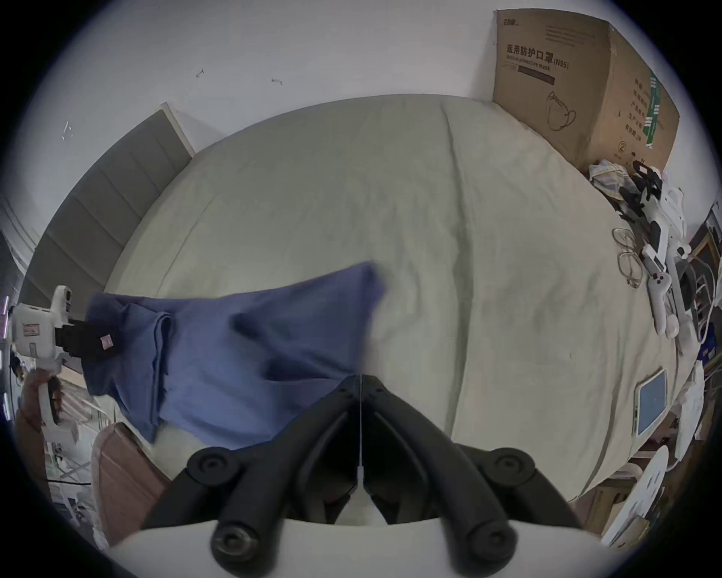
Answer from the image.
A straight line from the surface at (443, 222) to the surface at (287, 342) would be 0.222 m long.
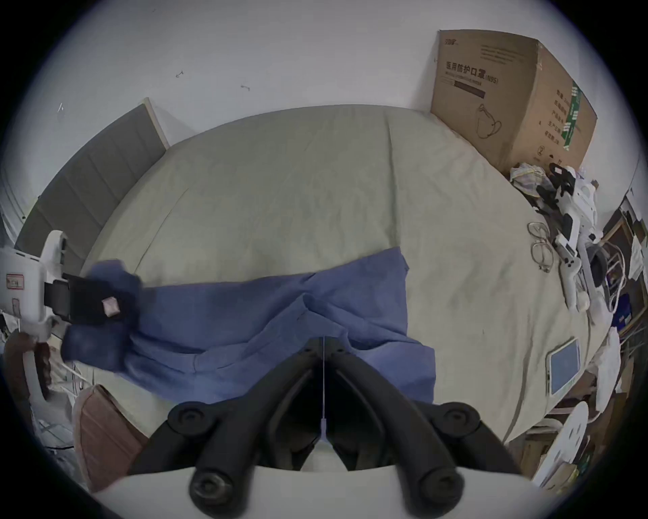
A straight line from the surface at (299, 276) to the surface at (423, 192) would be 0.274 m long.
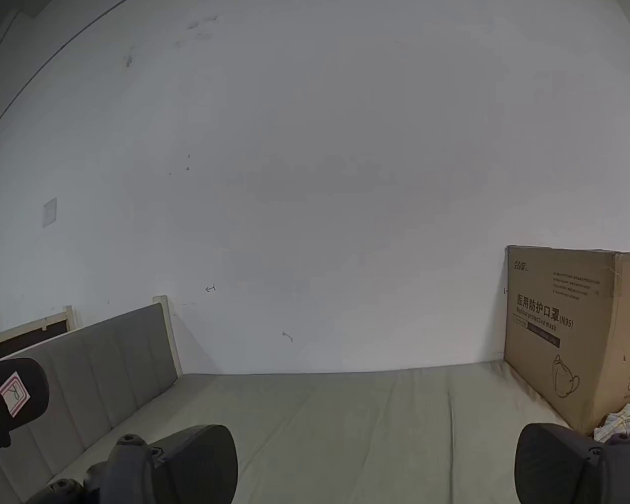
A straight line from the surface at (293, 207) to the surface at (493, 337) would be 0.981 m long.
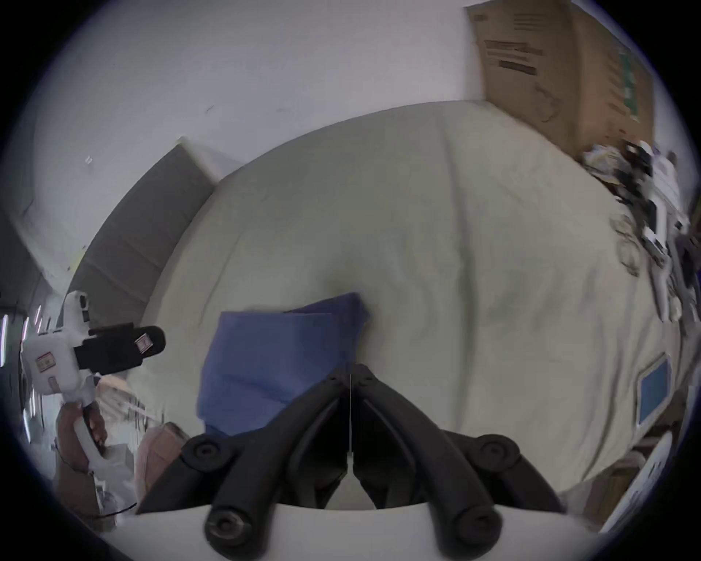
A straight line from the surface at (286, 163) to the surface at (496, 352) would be 0.776 m long.
